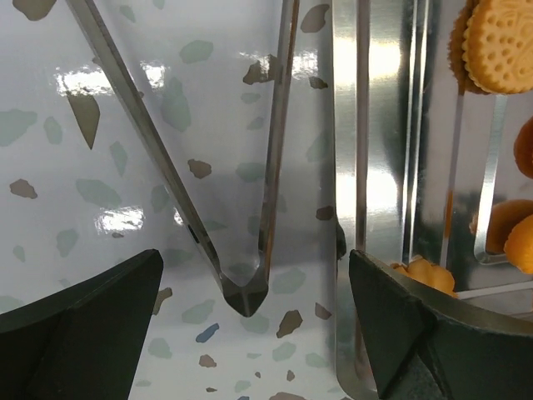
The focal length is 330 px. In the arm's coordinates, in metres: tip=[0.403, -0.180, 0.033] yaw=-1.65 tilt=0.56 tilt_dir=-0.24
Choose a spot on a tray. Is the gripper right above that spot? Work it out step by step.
Tray: at (425, 158)
Spot straight below the gripper: (251, 241)
Offset right in the image ~ 0.086 m
Offset up in the image ~ 0.042 m
Image right, in the arm's axes = (cos(yaw), sin(yaw)) = (cos(-1.65), sin(-1.65)) = (-0.079, -0.997)
Image up, in the arm's axes = (-sin(yaw), cos(yaw)) = (0.997, -0.079)
Move = offset right * image right + offset up * image up = 0.086 * (-0.079, -0.997) + 0.042 * (0.997, -0.079) = (0.035, -0.089) m
Goal = tip + move = (0.403, -0.180) + (0.035, -0.089) = (0.438, -0.269) m
Distance to move = sqrt(0.035**2 + (-0.089)**2) = 0.096 m
Lined up (within 0.02 m)? 0.096 >= 0.02, so no
